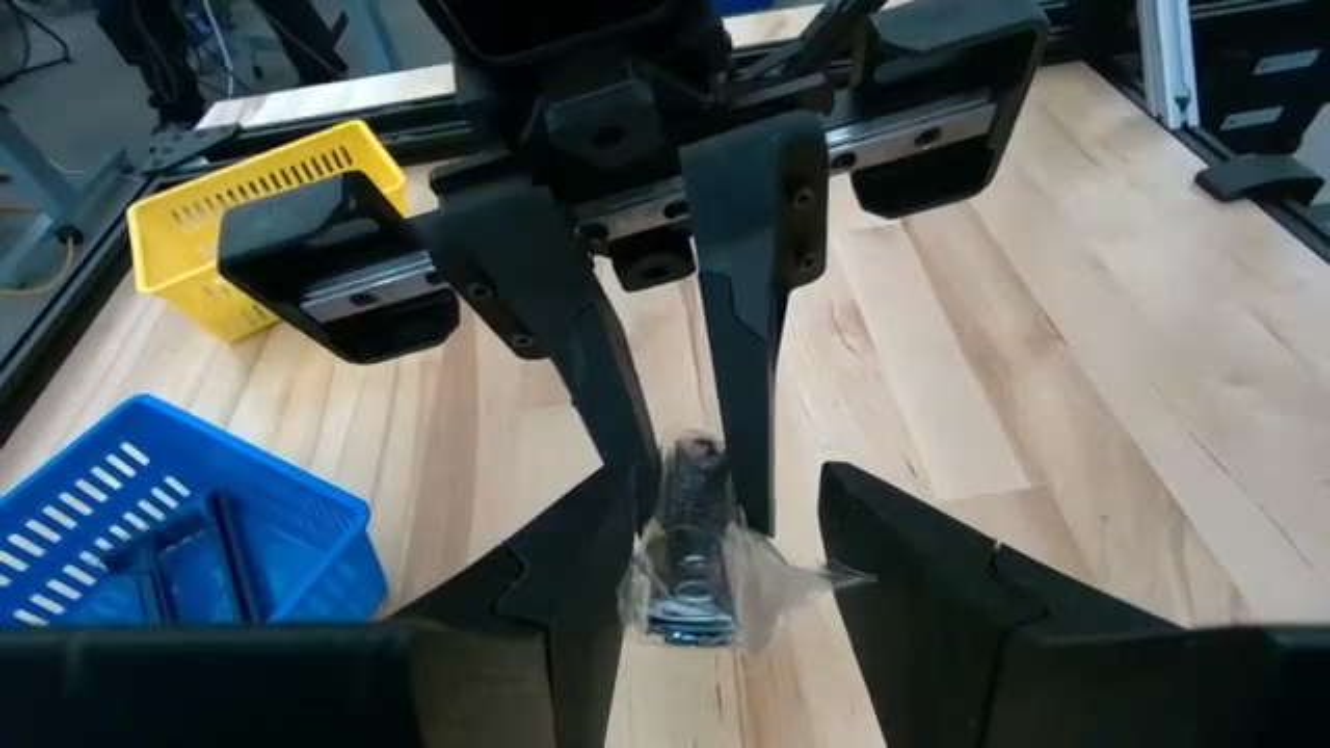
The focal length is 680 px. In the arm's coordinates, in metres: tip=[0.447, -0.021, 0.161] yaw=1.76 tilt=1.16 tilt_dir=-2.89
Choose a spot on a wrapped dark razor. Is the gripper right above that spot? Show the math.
Wrapped dark razor: pixel (690, 545)
Going straight down, the gripper lands at: (735, 519)
Gap right in the picture ≈ -0.007 m
Gap up in the picture ≈ -0.007 m
Picture right, in the arm's axes = (cos(yaw), sin(yaw)) = (cos(1.76), sin(1.76)) = (-0.188, 0.982)
Picture up, in the arm's axes = (-sin(yaw), cos(yaw)) = (-0.982, -0.188)
Move = gap right · picture right + gap up · picture up = -0.007 · (-0.188, 0.982) + (-0.007) · (-0.982, -0.188) = (0.008, -0.006) m
Goal = tip + move = (0.447, -0.021) + (0.008, -0.006) = (0.455, -0.027) m
Distance to move = √(0.008² + (-0.006)²) = 0.010 m
Lined up (within 0.02 m)? 0.010 < 0.02, so yes
